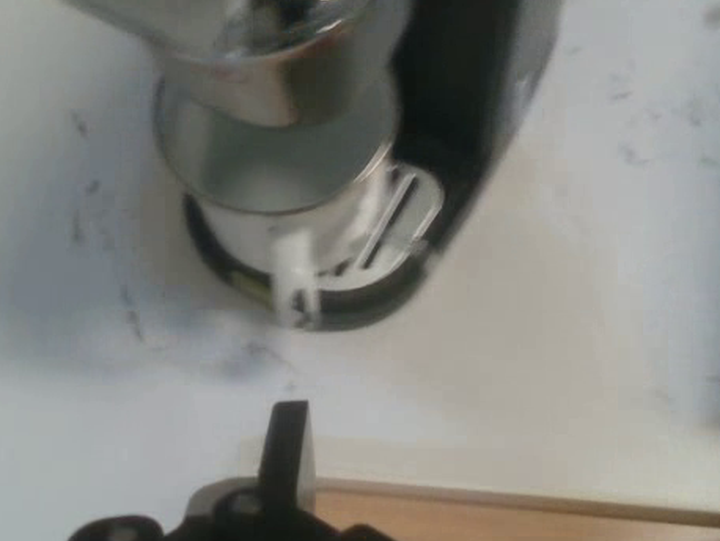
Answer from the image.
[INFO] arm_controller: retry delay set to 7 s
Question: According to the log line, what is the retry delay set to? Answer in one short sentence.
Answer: The retry delay is set to 7 s.

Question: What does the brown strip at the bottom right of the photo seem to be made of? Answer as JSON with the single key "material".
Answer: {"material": "wood"}

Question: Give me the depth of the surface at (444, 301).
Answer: 16.2 inches

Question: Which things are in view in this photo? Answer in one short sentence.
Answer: A coffee machine, a mug, a pale surface and part of a black gripper are in view.

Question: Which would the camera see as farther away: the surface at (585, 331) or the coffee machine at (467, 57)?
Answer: The surface at (585, 331)

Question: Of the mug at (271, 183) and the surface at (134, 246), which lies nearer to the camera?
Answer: The mug at (271, 183)

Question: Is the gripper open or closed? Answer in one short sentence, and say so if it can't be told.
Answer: It can't be told from this photo, as not enough of the gripper is in view.

